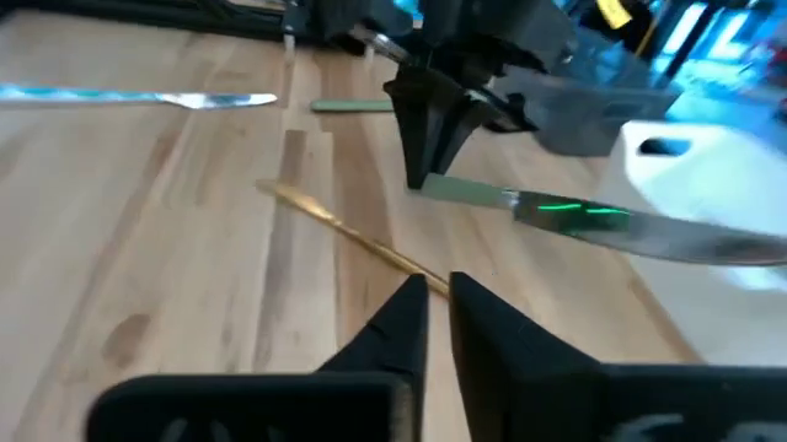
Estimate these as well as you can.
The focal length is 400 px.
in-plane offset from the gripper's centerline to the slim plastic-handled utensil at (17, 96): 13.3 in left; 1.5 in up
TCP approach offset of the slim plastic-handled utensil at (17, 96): 10.0 in
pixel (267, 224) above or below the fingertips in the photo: above
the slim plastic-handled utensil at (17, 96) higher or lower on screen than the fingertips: higher
